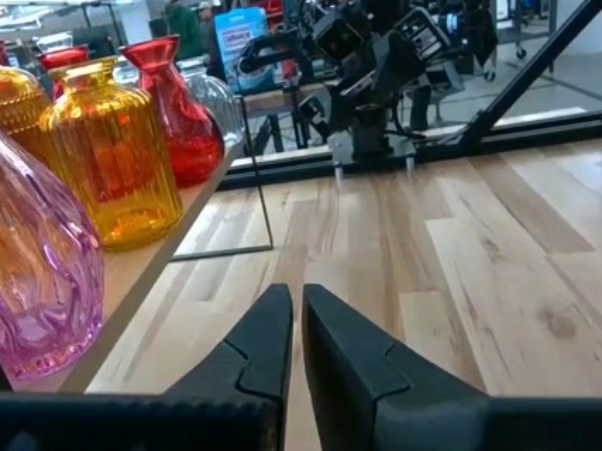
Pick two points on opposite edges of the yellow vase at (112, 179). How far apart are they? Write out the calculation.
Actual size ≈ 9.5 cm
Edge pixels: (80, 64), (132, 247)
Apparent size = √((132 − 80)² + (247 − 64)²) = 190 px
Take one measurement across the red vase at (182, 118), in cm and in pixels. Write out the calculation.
Actual size ≈ 10.0 cm
Edge pixels: (150, 41), (206, 176)
Apparent size = √((206 − 150)² + (176 − 41)²) = 146 px
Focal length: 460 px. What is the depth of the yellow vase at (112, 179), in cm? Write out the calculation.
Depth = focal length × actual size / apparent size = 460 × 9.5 / 190 = 23.0 cm
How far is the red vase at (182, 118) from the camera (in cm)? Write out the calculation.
Depth = focal length × actual size / apparent size = 460 × 10.0 / 146 = 31.5 cm
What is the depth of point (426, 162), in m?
0.707
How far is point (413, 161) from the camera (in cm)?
70.6
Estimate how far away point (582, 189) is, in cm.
51.9
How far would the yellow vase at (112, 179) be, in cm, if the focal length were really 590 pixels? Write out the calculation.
Depth = focal length × actual size / apparent size = 590 × 9.5 / 190 = 29.5 cm
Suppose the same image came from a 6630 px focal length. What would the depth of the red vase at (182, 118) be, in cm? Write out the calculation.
Depth = focal length × actual size / apparent size = 6630 × 10.0 / 146 = 454.1 cm
